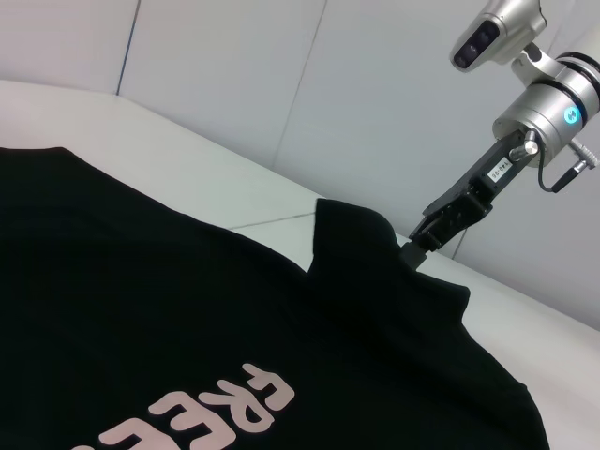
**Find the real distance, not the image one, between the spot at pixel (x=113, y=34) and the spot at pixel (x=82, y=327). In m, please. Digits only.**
0.779

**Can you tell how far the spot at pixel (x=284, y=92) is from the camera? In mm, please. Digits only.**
974

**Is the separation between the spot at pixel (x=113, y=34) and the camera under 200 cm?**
yes

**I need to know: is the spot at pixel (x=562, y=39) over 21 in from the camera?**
yes

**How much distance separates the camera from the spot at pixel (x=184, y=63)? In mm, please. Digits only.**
1035

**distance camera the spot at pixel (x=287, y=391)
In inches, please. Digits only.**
15.7

